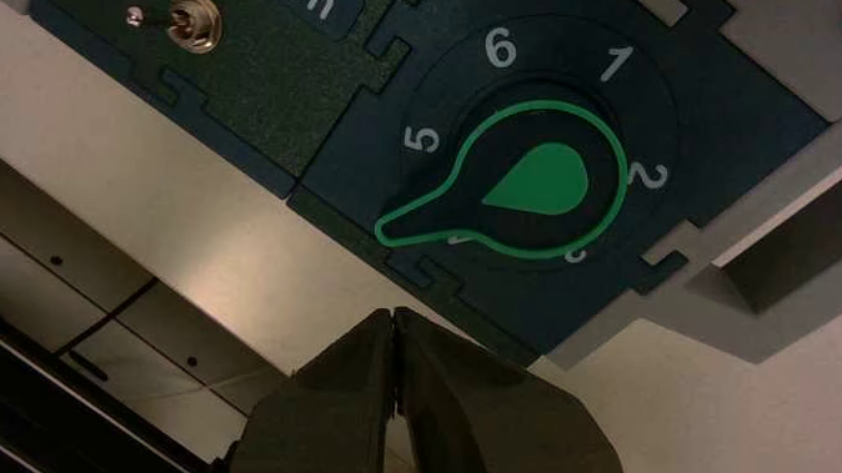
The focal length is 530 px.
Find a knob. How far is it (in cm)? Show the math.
Pixel: (535, 182)
Edge pixels: (426, 177), (626, 177)
Span in pixels = 626 - 426 = 200 px
Actual span ≈ 4.9 cm
Distance = focal length × actual span / span in pixels = 530 × 4.9 / 200 = 13.0 cm
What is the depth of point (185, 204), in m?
0.288
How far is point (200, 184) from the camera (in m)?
0.280
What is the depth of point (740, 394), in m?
0.262
